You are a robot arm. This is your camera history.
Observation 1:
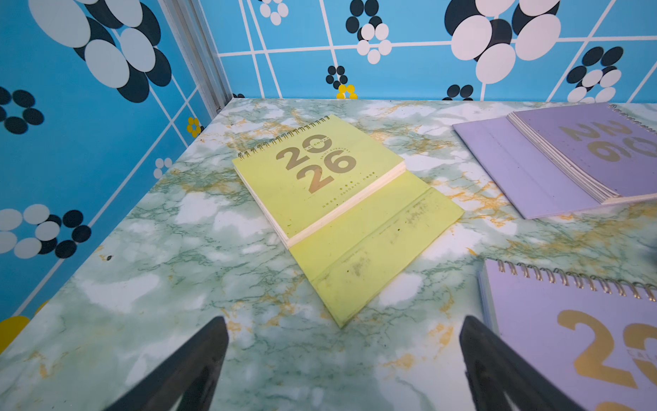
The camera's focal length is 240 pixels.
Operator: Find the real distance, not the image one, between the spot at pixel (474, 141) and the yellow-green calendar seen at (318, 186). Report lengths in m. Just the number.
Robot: 0.205
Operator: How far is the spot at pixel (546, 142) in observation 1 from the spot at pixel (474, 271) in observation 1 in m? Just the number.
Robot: 0.193
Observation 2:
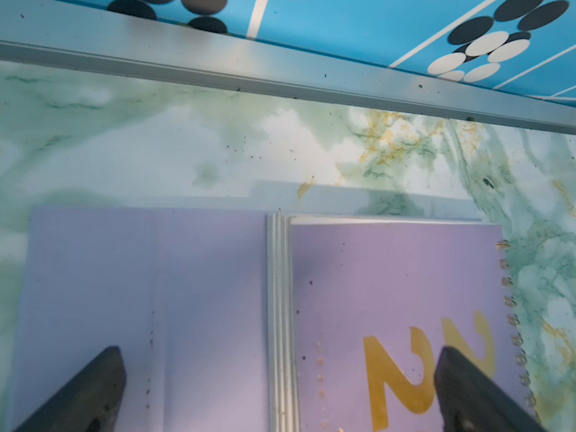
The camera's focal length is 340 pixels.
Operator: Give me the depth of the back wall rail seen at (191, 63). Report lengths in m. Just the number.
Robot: 0.148
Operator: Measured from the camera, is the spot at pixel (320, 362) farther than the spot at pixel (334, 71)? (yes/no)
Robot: no
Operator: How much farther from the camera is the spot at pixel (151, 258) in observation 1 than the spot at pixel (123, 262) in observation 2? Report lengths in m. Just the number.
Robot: 0.129
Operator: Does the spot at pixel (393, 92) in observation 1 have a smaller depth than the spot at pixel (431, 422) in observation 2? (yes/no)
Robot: no
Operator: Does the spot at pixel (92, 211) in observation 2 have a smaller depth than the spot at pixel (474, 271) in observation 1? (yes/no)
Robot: yes
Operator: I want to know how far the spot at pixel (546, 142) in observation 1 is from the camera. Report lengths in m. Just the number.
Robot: 0.261
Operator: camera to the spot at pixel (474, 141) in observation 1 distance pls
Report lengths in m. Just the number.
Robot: 0.289
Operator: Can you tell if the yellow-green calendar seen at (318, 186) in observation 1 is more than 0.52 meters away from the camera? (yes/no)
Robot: no
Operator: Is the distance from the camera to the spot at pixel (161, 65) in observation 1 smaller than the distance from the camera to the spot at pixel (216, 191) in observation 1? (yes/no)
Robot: no
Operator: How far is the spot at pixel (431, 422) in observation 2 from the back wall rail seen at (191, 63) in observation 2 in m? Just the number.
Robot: 0.180
